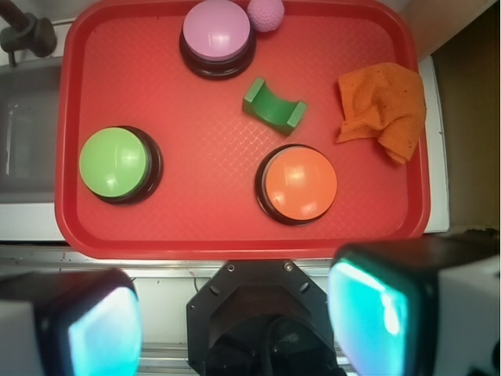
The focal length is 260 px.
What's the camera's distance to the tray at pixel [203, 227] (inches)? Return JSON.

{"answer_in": 11.0}

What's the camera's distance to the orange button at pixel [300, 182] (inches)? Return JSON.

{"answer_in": 9.8}

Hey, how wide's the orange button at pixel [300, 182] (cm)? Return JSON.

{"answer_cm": 7.1}

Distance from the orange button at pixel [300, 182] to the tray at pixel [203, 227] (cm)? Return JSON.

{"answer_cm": 11.2}

